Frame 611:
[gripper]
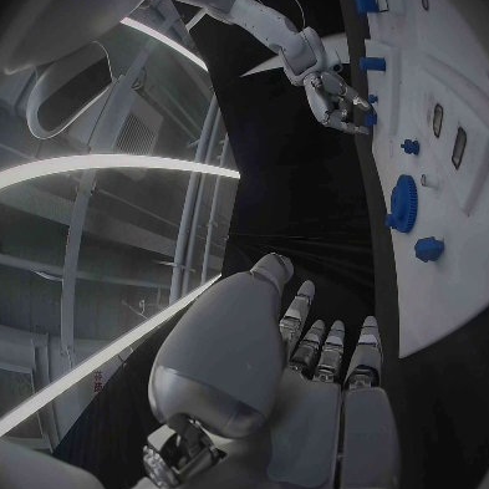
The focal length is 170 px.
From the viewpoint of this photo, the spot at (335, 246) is 0.98 meters away.
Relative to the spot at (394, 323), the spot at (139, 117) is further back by 1.87 meters.
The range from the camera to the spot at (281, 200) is 1.34 meters.
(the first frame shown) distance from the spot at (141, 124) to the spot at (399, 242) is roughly 2.96 meters
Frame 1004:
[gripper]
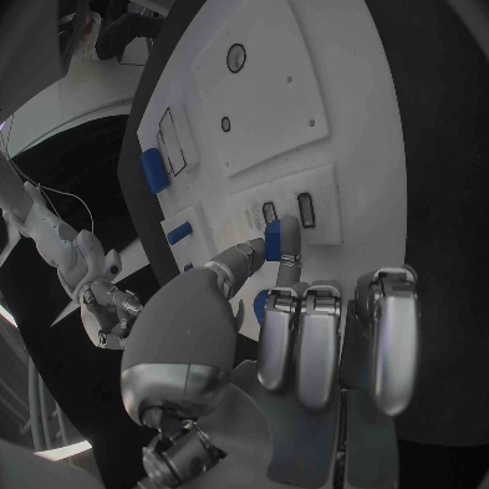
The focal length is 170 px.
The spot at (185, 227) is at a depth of 0.24 meters.
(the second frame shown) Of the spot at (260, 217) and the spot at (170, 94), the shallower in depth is the spot at (260, 217).
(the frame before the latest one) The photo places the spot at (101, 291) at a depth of 1.78 meters.
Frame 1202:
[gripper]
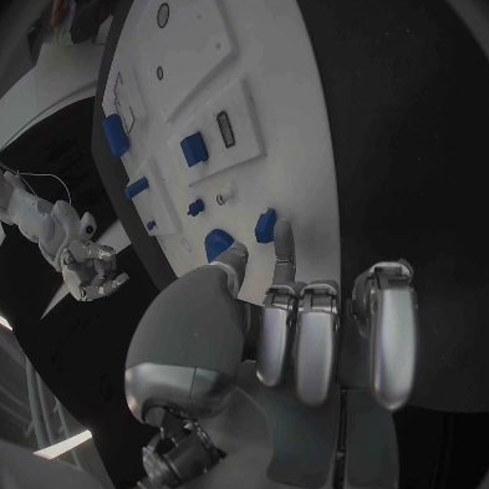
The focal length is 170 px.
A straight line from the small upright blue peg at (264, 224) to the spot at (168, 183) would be 0.17 meters long.
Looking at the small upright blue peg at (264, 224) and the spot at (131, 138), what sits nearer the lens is the small upright blue peg at (264, 224).
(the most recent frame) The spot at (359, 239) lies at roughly 0.12 meters from the camera.
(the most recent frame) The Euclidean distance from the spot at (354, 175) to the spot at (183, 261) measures 0.31 meters.
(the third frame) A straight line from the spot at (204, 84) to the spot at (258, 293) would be 0.20 meters long.
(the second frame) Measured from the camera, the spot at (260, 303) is 0.20 meters away.
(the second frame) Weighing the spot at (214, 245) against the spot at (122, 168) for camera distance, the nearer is the spot at (214, 245).
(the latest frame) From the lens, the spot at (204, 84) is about 0.12 meters away.
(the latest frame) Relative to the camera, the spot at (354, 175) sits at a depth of 0.10 meters.
